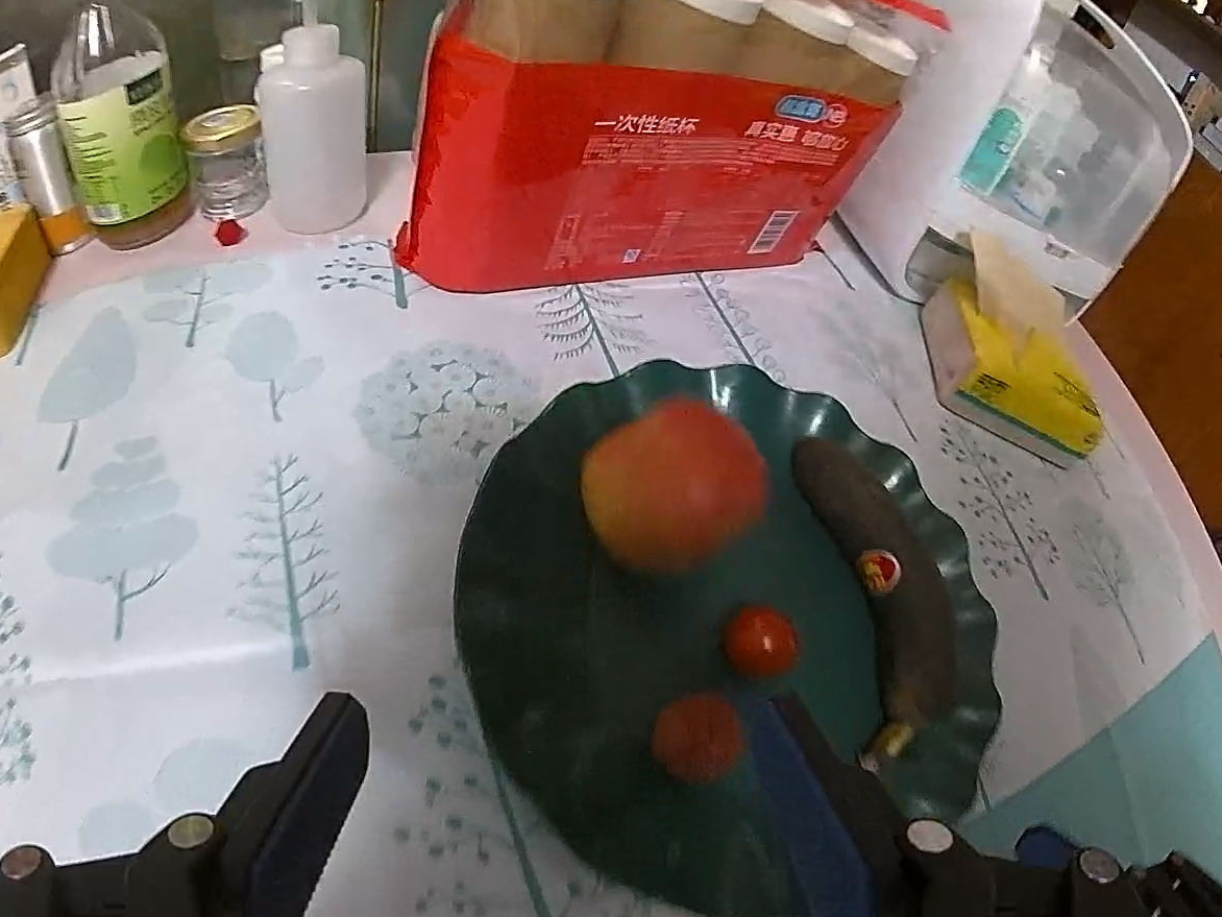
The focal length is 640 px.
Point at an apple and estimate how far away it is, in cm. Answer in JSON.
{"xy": [675, 479], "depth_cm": 21.1}
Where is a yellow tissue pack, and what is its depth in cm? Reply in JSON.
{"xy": [1028, 394], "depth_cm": 32.4}
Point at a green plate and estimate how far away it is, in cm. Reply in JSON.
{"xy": [577, 649], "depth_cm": 23.7}
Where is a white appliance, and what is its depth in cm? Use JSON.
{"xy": [1017, 107], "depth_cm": 32.1}
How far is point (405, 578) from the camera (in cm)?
24.6
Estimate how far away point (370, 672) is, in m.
0.23
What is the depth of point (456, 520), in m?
0.26
